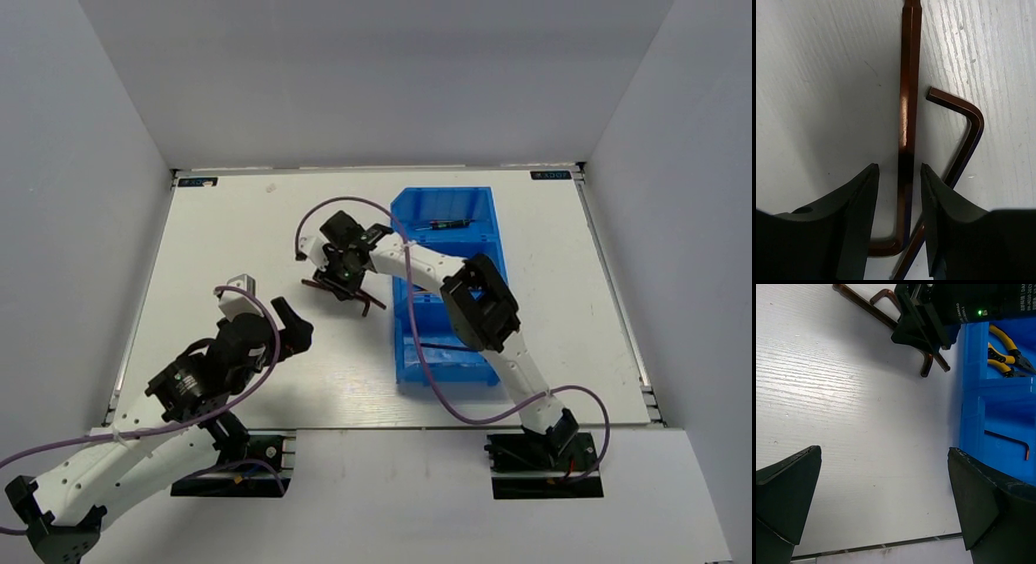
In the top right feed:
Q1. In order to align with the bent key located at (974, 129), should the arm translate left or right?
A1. right

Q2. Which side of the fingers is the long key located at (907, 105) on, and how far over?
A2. right 0.6cm

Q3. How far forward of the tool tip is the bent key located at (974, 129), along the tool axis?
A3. 1.5cm

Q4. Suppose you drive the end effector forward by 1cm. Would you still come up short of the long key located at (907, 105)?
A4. yep

